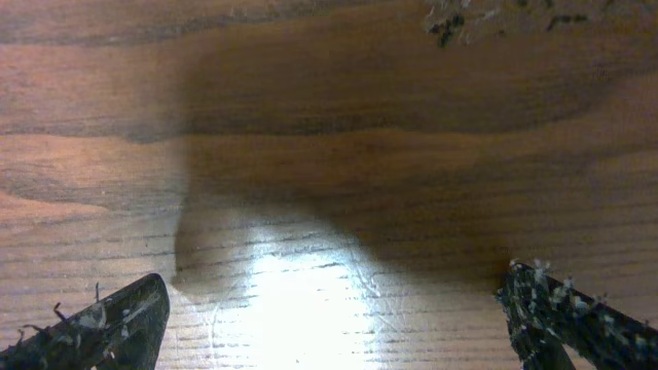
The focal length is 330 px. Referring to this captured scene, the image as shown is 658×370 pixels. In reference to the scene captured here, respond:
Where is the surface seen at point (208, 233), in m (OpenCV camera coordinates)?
(-0.036, 0.015, 0.101)

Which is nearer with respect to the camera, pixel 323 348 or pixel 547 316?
pixel 547 316

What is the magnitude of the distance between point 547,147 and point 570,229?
0.082 feet

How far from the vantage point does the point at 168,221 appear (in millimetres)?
101

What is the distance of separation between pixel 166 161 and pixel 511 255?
103mm

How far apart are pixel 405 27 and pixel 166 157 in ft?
0.24

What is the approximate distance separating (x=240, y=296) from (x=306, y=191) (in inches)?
1.62

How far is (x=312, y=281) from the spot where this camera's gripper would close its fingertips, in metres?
0.01

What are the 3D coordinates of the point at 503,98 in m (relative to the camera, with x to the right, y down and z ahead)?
(0.046, -0.022, 0.085)

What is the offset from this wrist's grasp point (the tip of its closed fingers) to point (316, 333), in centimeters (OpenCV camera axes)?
(-0.3, 1.3, 1.2)

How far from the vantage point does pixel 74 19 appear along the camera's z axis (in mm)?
89

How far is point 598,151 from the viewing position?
0.09 metres

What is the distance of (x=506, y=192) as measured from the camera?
0.299ft

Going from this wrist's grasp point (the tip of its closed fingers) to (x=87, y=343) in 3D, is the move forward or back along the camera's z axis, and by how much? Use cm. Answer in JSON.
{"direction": "back", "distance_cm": 2.9}

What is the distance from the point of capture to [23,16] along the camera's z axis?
0.09 meters

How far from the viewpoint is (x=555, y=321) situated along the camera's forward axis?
72 mm

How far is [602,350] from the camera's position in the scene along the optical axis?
0.06 metres

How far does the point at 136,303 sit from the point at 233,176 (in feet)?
0.13

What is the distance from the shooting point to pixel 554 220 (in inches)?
3.63

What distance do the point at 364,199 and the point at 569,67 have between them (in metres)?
0.06

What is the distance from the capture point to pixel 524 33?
81 mm

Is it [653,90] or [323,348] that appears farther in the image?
[323,348]

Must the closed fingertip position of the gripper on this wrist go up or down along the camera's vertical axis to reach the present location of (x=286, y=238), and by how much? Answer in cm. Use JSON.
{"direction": "up", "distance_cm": 1.8}

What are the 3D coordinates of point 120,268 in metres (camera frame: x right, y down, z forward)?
(-0.066, 0.027, 0.106)
